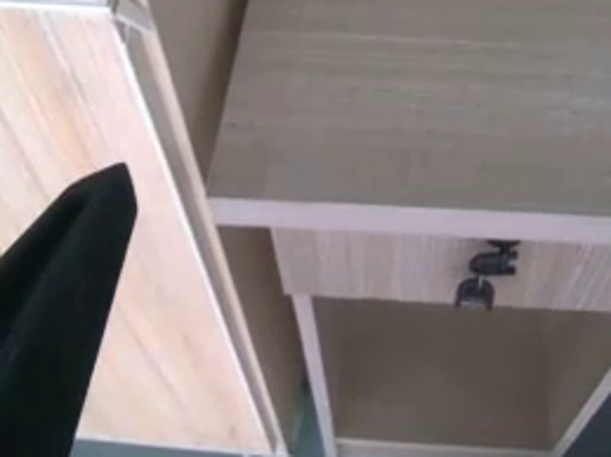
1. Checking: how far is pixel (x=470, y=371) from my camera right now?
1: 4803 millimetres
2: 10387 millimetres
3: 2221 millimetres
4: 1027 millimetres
4
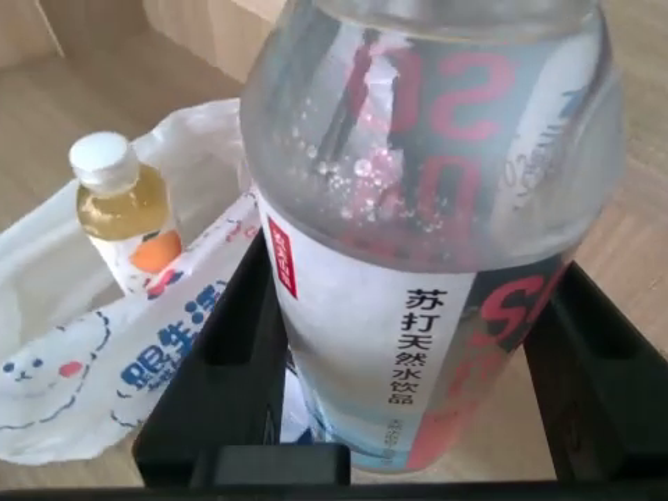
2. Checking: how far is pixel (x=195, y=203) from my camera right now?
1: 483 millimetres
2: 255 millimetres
1
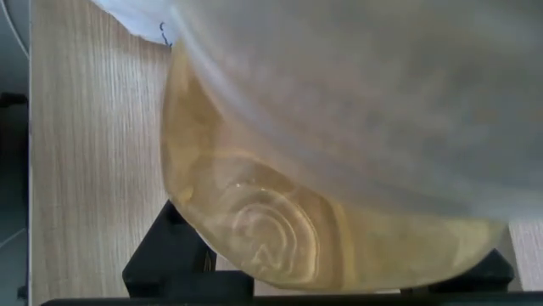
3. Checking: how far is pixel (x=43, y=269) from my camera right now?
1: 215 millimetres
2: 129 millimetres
1
